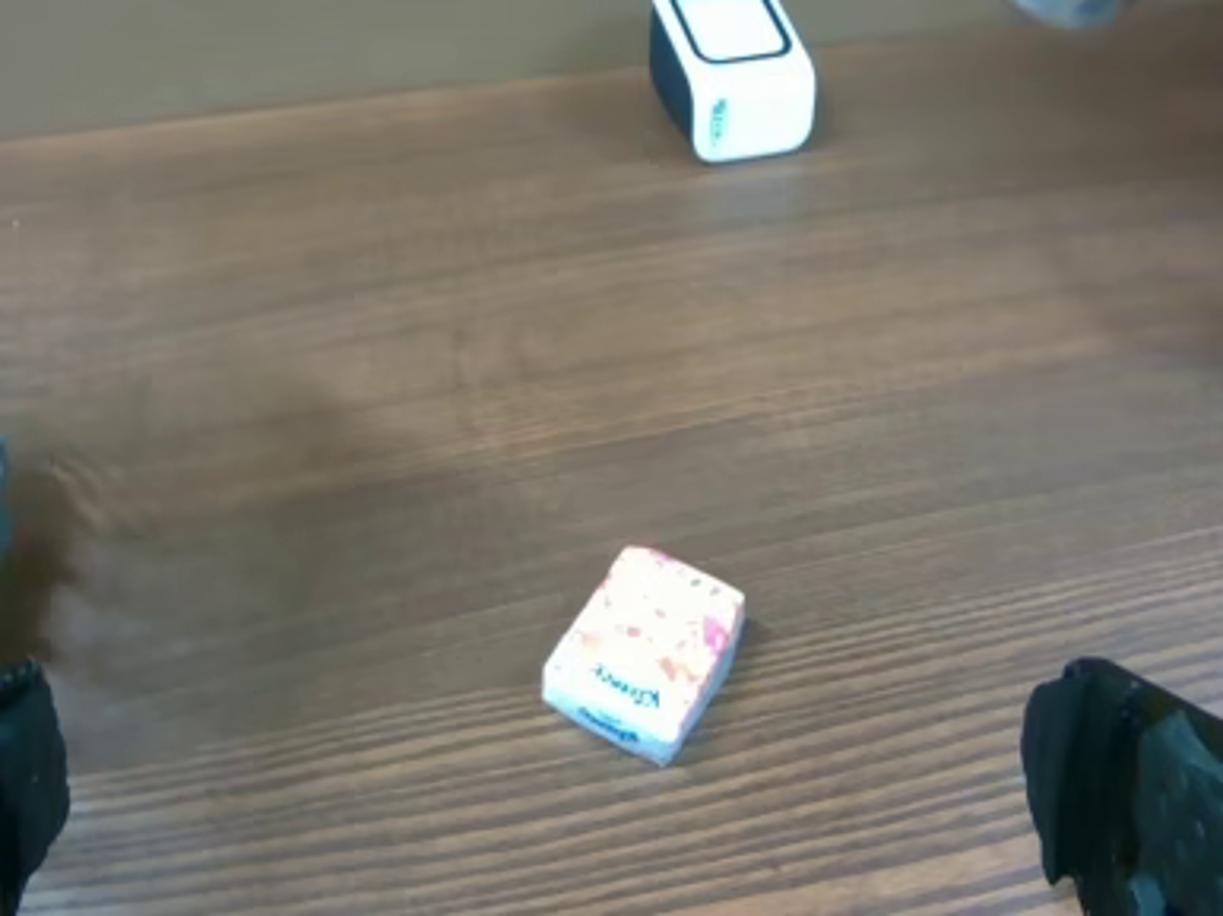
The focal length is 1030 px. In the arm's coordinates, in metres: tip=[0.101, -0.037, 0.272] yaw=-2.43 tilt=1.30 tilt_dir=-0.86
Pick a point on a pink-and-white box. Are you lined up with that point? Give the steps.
Pink-and-white box: at (638, 664)
Where the gripper would land if lowered vertically: below the image
Offset right in the image ≈ 0.032 m
Offset up in the image ≈ 0.165 m
Image right, in the arm's axes = (cos(yaw), sin(yaw)) = (cos(-2.43), sin(-2.43)) = (-0.757, -0.653)
Image up, in the arm's axes = (-sin(yaw), cos(yaw)) = (0.653, -0.757)
Move = offset right × image right + offset up × image up = 0.032 × (-0.757, -0.653) + 0.165 × (0.653, -0.757) = (0.084, -0.146) m
New position = tip + move = (0.101, -0.037) + (0.084, -0.146) = (0.185, -0.183) m
Length of the move = √(0.084² + (-0.146)²) = 0.168 m
Lined up (within 0.02 m)? 0.168 ≥ 0.02, so no
